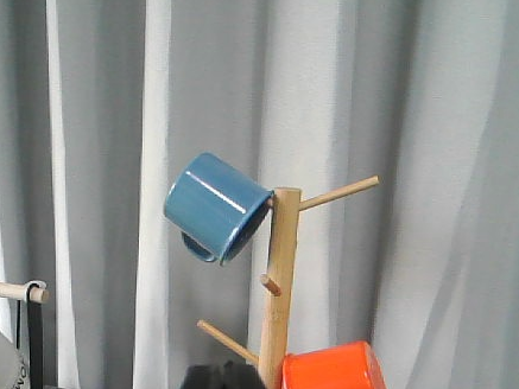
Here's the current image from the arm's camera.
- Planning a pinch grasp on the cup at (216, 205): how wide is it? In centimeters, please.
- 7.6 cm
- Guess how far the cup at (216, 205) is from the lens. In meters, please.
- 0.462 m
